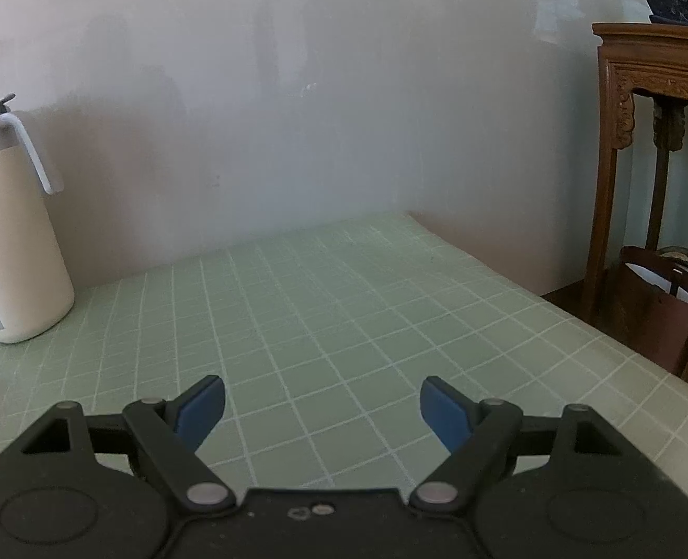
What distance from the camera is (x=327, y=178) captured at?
0.523 metres

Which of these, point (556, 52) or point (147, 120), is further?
point (556, 52)

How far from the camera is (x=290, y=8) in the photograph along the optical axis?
41.7cm

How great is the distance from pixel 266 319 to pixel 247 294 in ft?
0.186

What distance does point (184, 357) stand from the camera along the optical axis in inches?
11.39

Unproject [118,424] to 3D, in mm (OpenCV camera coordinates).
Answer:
(-53, 34, 76)

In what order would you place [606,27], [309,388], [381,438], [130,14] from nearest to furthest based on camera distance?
[381,438] → [309,388] → [130,14] → [606,27]

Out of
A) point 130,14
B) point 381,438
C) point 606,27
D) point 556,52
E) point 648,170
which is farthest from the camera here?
point 648,170

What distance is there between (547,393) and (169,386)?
0.848ft

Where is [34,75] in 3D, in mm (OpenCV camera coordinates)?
(-384, -264, 322)

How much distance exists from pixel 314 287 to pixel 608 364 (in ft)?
0.875

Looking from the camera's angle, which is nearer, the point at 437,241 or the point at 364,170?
the point at 437,241

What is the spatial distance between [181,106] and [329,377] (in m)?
0.376

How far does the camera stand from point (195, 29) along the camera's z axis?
38.7 cm

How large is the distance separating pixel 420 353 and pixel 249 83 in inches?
15.19

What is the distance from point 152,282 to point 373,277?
0.855 feet

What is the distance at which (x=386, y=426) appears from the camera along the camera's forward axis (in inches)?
8.27

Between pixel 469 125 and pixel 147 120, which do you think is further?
pixel 469 125

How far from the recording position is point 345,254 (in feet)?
1.441

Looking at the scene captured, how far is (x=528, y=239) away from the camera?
2.336ft

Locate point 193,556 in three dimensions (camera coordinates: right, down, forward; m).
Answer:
(-0.020, 0.037, 0.040)

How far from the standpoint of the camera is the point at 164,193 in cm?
45.0

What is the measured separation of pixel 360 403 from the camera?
0.230m
